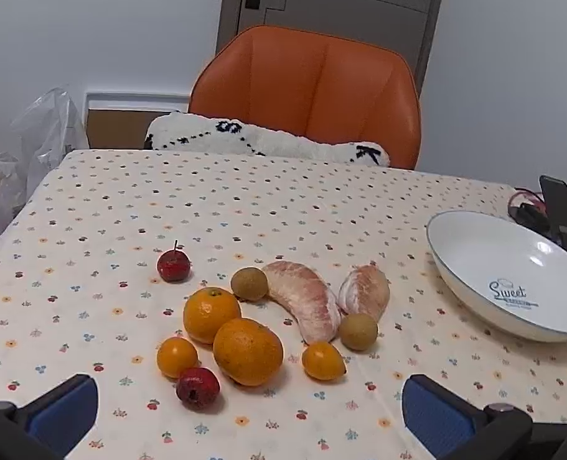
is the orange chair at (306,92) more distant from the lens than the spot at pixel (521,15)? no
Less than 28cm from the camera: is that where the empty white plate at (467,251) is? no
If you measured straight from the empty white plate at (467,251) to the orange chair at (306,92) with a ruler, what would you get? ~60.5cm
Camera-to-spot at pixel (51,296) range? ~31.4cm
